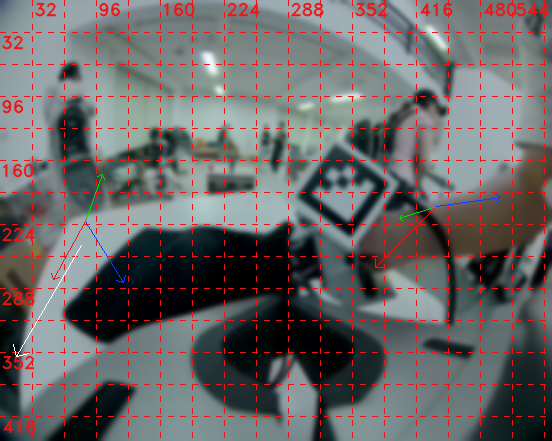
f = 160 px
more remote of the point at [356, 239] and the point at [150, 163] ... The point at [150, 163]
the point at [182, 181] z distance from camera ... 3.32m
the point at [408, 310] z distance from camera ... 0.23m
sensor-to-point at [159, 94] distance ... 3.25m
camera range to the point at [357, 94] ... 2.69m
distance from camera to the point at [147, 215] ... 0.35m
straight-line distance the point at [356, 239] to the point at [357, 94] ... 4.21m
